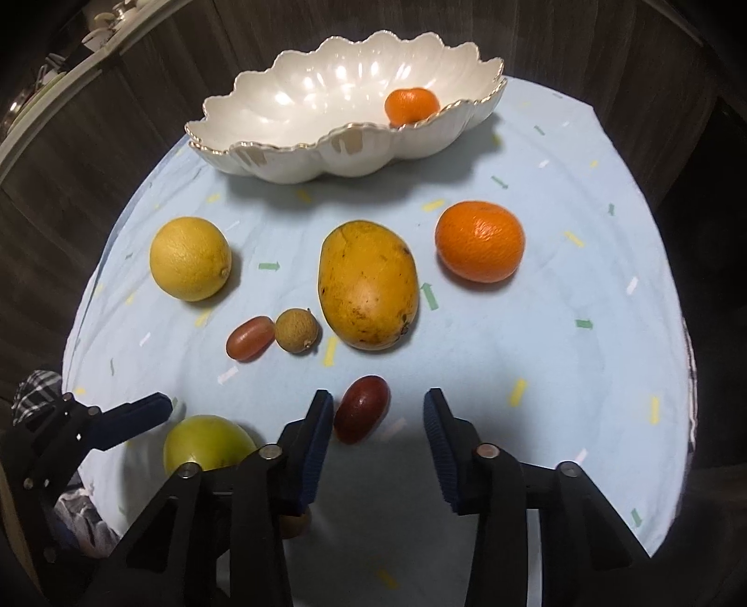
If a sideways scanning beam hits the dark red oval fruit near (364, 405) after the small orange near (478, 236), is it travelling toward the right or left?
a: right
b: left
Answer: b
Which side of the dark red oval fruit near (364, 405), right or left, should a spoon go if it must sit between the dark red oval fruit near (364, 405) and the small orange near (478, 236) in the picture?
a: left
b: right
Answer: b
